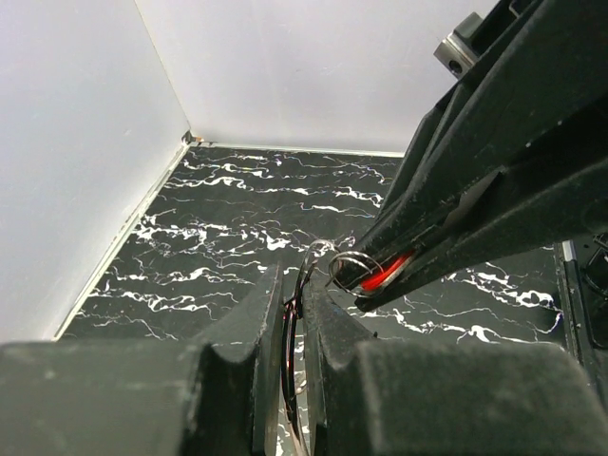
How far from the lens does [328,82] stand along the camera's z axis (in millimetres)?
682

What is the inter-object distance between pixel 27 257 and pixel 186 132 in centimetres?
45.5

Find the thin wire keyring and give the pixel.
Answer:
(289, 332)

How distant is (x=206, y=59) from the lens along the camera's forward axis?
72.4cm

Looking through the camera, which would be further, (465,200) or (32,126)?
(32,126)

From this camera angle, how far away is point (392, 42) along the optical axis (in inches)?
23.34

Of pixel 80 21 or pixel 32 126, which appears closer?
pixel 32 126

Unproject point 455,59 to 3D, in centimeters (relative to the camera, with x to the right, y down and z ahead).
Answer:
(5.7, -6.1, 13.2)

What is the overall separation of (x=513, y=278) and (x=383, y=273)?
483mm

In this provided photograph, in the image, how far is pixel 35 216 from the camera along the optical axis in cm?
56.4

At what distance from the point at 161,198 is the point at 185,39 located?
30.9cm

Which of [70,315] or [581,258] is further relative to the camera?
[70,315]

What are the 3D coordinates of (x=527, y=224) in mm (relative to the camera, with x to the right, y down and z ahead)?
(57, -1, 91)

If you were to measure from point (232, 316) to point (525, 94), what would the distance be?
8.3cm

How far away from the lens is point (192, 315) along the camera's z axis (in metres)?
0.561

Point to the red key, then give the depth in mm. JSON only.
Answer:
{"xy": [388, 275], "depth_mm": 117}

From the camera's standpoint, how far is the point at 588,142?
3.34 inches

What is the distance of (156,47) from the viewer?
2.434ft

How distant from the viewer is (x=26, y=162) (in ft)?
1.784
